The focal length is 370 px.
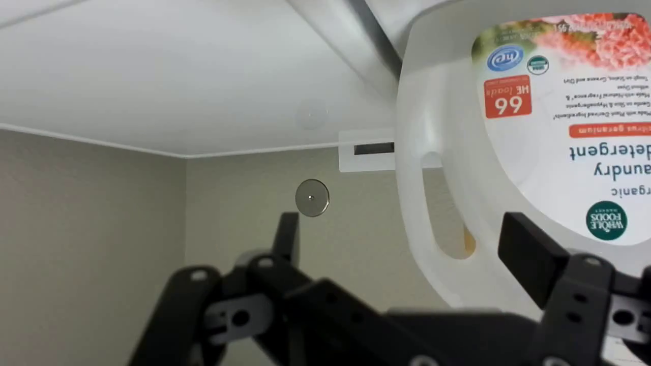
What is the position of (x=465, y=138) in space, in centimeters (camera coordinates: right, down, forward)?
(9.4, -3.2, 25.6)

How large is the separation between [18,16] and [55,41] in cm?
4.7

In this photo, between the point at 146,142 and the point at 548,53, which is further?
the point at 146,142

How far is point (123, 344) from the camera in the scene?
94.4 centimetres

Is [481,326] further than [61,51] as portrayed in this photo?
No

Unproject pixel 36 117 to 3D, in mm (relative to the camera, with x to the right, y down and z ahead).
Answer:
(-475, -109, 610)

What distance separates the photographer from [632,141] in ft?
0.72

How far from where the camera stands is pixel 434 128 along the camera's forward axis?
0.905 ft

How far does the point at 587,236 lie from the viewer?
0.22m

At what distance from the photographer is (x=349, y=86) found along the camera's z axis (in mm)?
447

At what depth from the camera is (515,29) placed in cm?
24.1

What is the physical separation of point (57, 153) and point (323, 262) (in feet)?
2.10

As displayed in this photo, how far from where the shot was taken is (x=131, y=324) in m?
0.96

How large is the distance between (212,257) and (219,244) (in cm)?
4.9

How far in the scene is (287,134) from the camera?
29.77 inches

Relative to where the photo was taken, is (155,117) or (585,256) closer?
(585,256)

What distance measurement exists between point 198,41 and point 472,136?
0.24 m
